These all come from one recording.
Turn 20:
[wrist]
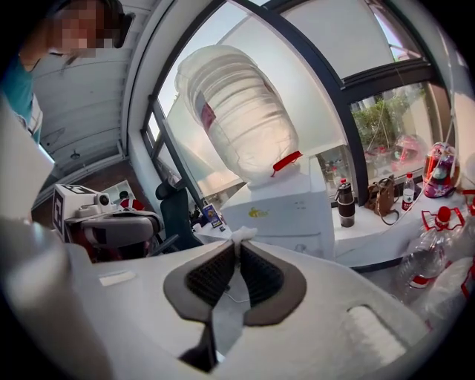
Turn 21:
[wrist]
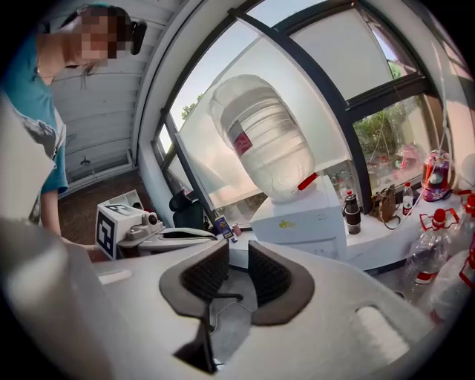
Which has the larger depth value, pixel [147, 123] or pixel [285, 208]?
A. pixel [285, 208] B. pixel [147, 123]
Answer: B. pixel [147, 123]
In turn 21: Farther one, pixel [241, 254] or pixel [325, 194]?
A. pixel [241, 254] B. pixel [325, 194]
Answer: A. pixel [241, 254]
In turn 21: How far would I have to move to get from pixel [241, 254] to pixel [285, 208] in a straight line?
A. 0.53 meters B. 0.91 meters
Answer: B. 0.91 meters
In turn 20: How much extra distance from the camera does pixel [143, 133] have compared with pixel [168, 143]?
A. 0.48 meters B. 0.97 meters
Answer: A. 0.48 meters
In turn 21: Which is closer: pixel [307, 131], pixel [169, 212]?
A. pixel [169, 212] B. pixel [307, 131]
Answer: B. pixel [307, 131]
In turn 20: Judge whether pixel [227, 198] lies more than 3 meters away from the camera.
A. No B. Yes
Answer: A. No
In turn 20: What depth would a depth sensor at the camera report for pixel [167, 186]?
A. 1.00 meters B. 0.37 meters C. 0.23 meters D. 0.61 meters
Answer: A. 1.00 meters
